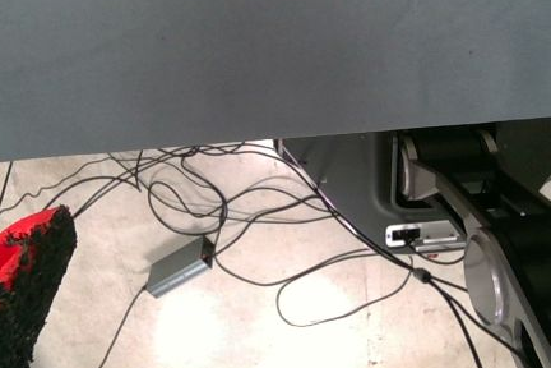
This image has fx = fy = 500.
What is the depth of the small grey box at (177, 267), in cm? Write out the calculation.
Actual size ≈ 21.7 cm
Edges: (147, 284), (213, 248)
Apparent size = √((213 - 147)² + (284 - 248)²) = 75 px
Depth = focal length × actual size / apparent size = 500 × 21.7 / 75 = 144.7 cm
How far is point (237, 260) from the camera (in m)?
1.52
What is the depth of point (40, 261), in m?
0.08
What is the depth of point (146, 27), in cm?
24.5
